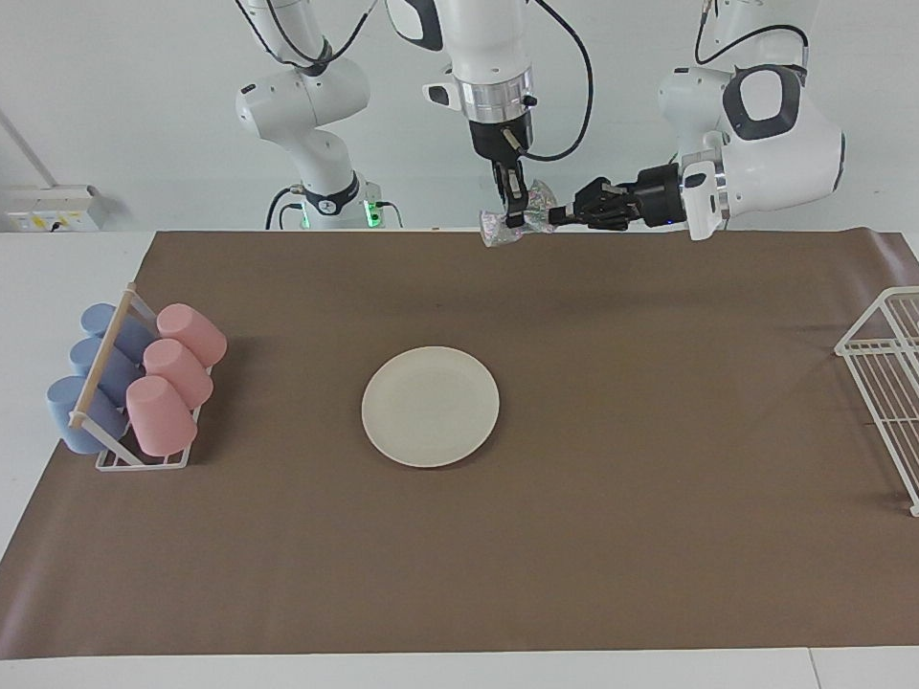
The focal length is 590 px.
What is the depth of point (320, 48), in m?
1.047
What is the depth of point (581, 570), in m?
0.846
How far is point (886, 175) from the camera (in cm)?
196.5
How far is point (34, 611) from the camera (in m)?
0.798
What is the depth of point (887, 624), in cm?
81.2
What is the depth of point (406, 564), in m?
0.847
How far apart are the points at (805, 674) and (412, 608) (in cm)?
53.0
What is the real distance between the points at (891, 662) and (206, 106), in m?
1.968
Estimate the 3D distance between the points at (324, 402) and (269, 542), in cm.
23.8
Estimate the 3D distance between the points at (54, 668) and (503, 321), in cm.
81.5
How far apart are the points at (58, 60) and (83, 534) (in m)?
1.349
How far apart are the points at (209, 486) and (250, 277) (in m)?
0.436
